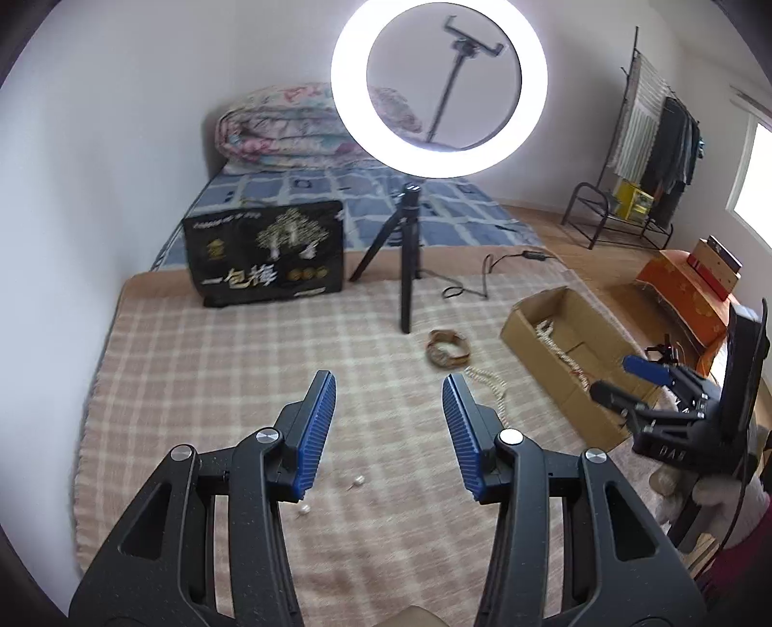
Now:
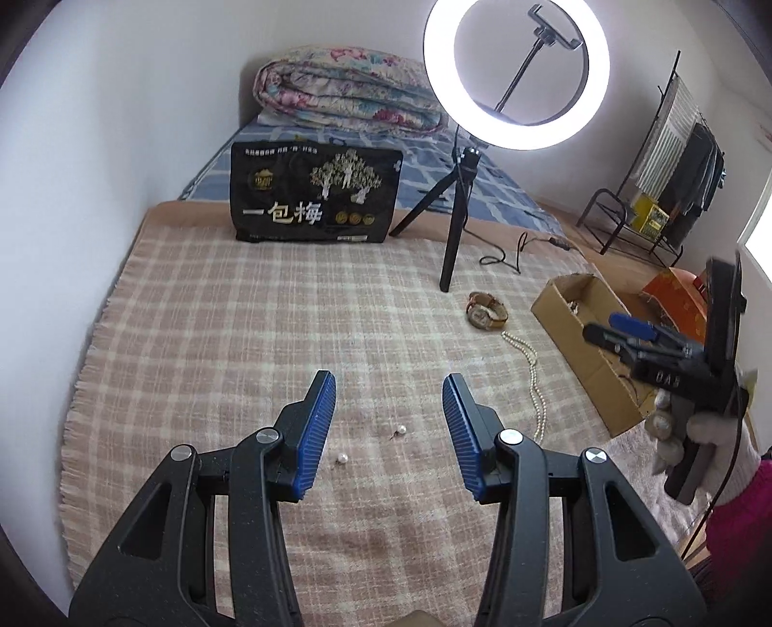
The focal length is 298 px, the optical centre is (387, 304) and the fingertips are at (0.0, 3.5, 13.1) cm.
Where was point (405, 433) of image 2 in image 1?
[363, 483]
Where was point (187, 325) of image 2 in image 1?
[166, 396]
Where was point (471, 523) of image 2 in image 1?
[436, 561]
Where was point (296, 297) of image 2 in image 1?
[258, 360]
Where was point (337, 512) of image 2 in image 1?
[302, 556]
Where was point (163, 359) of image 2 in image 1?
[148, 427]
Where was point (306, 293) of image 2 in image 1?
[267, 354]
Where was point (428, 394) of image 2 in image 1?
[386, 443]
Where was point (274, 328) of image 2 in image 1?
[239, 393]
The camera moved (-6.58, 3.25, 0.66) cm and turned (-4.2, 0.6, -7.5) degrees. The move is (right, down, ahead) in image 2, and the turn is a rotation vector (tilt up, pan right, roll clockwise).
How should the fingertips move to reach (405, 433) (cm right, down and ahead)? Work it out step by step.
In image 1: (363, 483)
Lens distortion: too large to triangulate
Depth ~ 26.5 cm
Right of the camera ~ 1.8 cm
Down from the camera ~ 12.3 cm
From the fingertips = (right, down, depth) - fingertips = (1.8, 12.3, 26.5) - (0.0, 3.5, 13.1) = (1.8, 8.8, 13.4) cm
Is that point where the fingertips would close? no
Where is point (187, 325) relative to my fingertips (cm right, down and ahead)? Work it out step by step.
In image 1: (166, 396)
Lens distortion: too large to triangulate
Depth ~ 27.8 cm
Right of the camera ~ -22.2 cm
Down from the camera ~ 2.4 cm
From the fingertips = (right, down, depth) - fingertips = (-22.2, 2.4, 27.8) - (0.0, 3.5, 13.1) = (-22.2, -1.1, 14.7) cm
Is that point where the fingertips would close? no
